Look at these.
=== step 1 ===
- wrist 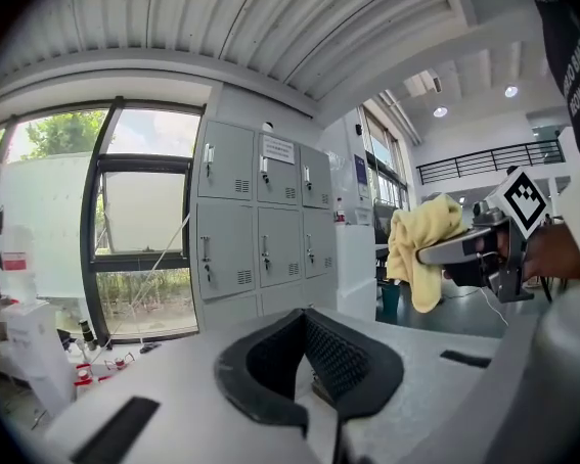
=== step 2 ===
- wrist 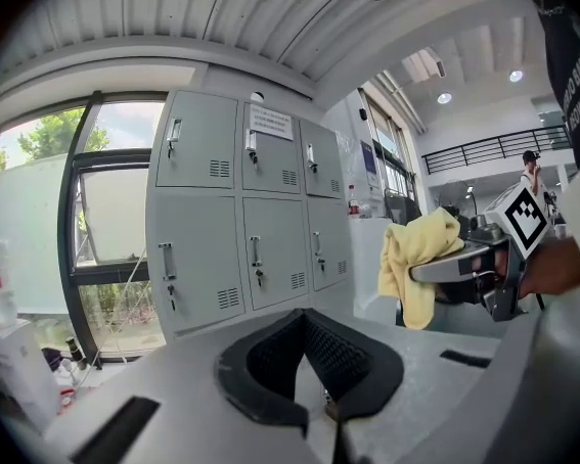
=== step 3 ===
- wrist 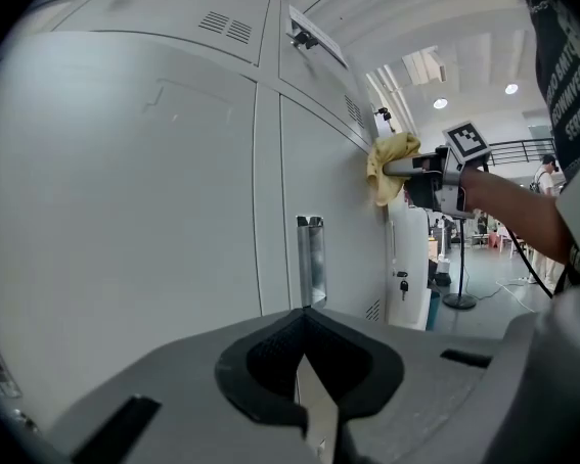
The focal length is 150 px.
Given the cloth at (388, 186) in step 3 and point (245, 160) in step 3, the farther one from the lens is the cloth at (388, 186) in step 3.
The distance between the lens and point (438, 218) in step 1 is 0.14 meters.
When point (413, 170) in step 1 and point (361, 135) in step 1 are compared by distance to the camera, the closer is point (361, 135) in step 1.
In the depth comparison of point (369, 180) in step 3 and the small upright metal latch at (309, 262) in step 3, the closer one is the small upright metal latch at (309, 262) in step 3.
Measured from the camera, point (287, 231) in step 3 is 0.15 meters away.
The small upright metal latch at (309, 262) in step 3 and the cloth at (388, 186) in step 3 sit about 0.23 meters from each other.
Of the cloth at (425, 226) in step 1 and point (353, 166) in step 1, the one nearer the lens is the cloth at (425, 226) in step 1.
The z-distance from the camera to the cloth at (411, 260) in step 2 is 0.16 meters.
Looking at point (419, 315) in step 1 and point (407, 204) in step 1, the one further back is point (407, 204) in step 1.
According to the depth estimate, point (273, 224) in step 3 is 0.14 meters from the camera.
